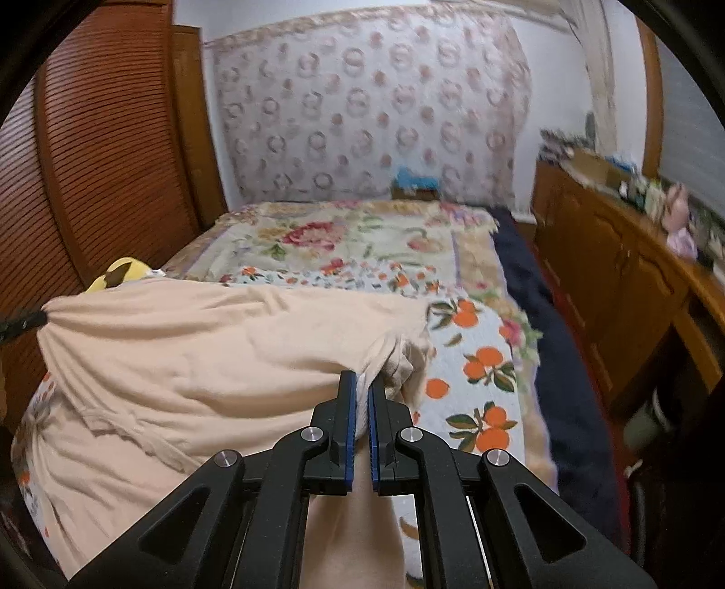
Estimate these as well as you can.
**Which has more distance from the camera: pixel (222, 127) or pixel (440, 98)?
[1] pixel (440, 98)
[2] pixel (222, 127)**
2

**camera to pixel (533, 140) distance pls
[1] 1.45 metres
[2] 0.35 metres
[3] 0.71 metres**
1

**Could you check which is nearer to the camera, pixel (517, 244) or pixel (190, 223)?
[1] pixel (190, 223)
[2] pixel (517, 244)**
2

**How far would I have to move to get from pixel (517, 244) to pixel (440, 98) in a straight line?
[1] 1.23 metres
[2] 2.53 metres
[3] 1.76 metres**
1

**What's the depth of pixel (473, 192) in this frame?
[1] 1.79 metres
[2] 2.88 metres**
1

